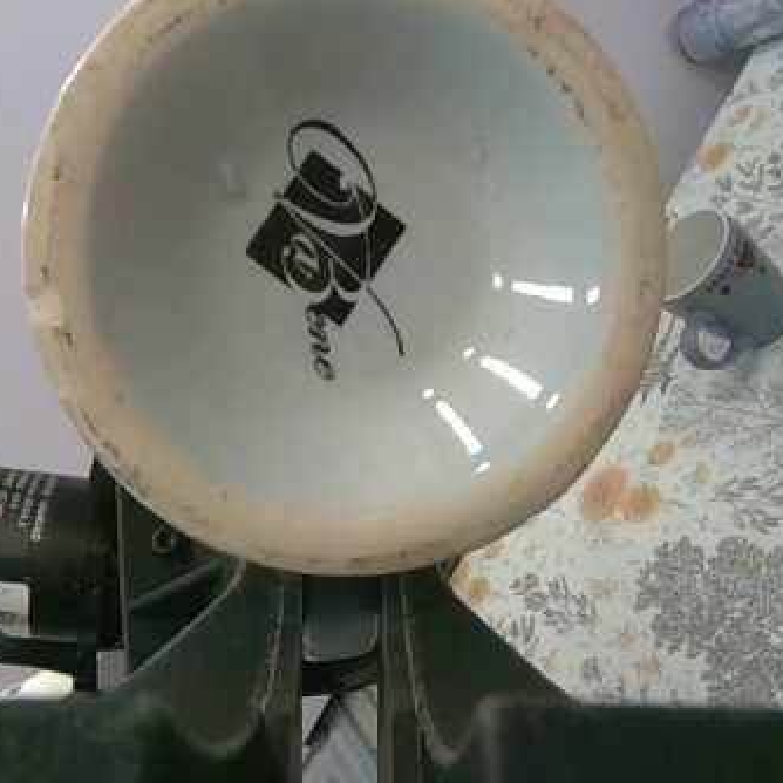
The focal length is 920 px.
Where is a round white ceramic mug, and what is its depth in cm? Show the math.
Pixel: (345, 233)
Opposite edges: (24, 248), (662, 248)
Span in pixels = 662 - 24 = 638 px
Real span ≈ 6.5 cm
Distance = focal length · real span / span in pixels = 920 · 6.5 / 638 = 9.4 cm
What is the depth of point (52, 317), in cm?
9.3
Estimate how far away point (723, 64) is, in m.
0.811
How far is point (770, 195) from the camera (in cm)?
67.3
